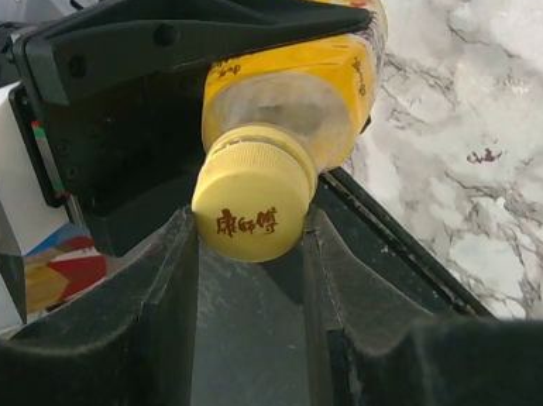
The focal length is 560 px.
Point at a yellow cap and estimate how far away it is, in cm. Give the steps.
Position in the image: (254, 192)
Edges: (233, 258), (273, 128)
Span in the image = √((273 − 233)² + (258 − 128)²) = 136 px
Actual span ≈ 3.6 cm
Distance from the camera = focal length × actual span / span in the image = 560 × 3.6 / 136 = 14.8 cm
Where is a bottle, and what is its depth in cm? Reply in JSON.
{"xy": [285, 109], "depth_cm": 18.3}
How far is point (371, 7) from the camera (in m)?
0.235
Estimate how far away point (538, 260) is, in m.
0.384
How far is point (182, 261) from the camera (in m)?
0.104
